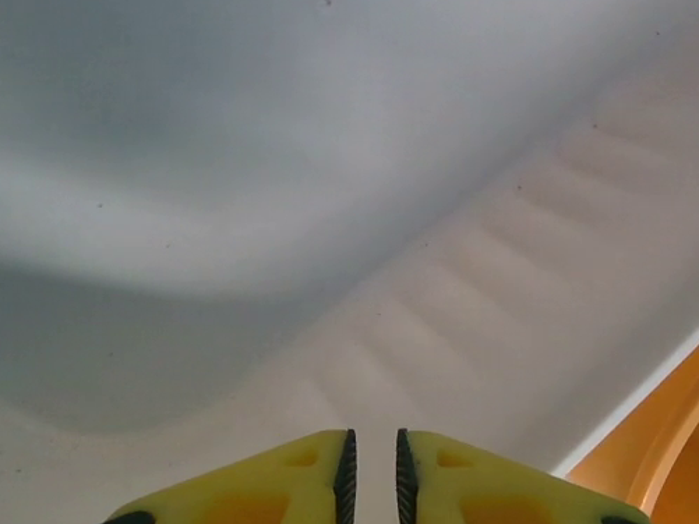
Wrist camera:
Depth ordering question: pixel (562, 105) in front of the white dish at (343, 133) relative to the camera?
No.
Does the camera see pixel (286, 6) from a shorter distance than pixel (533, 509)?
No.
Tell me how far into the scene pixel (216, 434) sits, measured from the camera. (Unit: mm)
Roughly 145 millimetres.
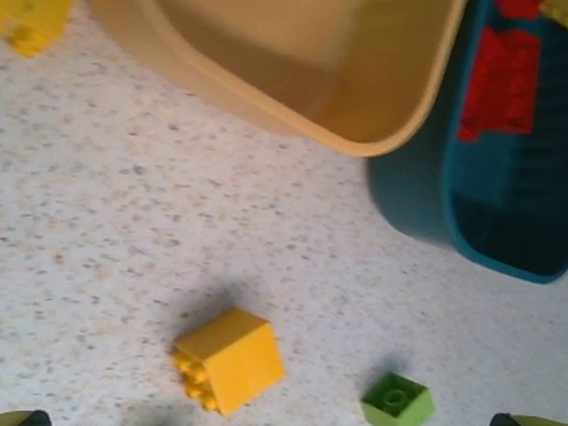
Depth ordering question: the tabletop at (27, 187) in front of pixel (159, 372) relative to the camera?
Yes.
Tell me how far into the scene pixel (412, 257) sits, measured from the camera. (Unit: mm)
Roughly 362 millimetres.
